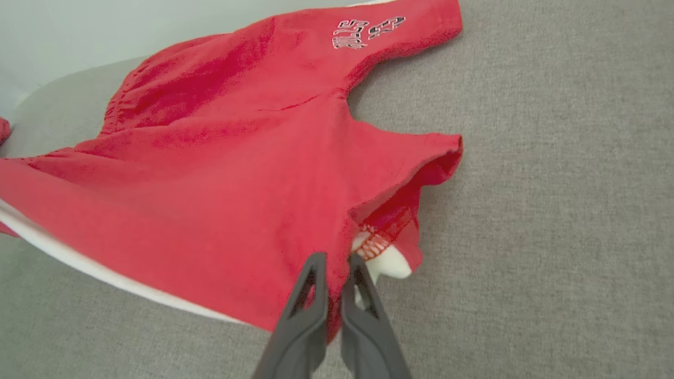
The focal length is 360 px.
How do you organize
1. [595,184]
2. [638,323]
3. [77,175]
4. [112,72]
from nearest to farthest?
[638,323], [595,184], [77,175], [112,72]

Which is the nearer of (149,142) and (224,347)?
(224,347)

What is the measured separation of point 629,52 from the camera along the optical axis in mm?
202

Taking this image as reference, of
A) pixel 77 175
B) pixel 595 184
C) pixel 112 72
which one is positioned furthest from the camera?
pixel 112 72

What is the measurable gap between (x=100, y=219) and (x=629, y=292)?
244mm

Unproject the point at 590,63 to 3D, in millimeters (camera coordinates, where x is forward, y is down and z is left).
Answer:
(206, -72, -144)

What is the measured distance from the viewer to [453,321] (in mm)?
157

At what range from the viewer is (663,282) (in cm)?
13.9

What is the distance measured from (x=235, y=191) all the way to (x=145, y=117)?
14.4 centimetres

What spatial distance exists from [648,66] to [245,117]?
0.23 metres

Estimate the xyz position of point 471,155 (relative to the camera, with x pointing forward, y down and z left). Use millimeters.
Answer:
(196, -18, -72)

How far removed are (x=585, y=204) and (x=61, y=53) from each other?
1061 millimetres

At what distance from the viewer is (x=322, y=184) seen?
6.69 inches

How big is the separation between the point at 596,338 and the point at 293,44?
259 millimetres

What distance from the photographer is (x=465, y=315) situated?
0.514ft

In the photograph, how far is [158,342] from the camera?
20.5 cm

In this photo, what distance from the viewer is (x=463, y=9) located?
27.1 cm

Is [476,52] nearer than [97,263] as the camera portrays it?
No

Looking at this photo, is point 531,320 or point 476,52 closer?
point 531,320

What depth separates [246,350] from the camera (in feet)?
0.60

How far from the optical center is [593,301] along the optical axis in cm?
14.4

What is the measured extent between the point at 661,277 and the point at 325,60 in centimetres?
21.9

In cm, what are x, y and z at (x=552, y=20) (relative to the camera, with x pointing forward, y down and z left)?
(23.5, -10.9, -13.9)
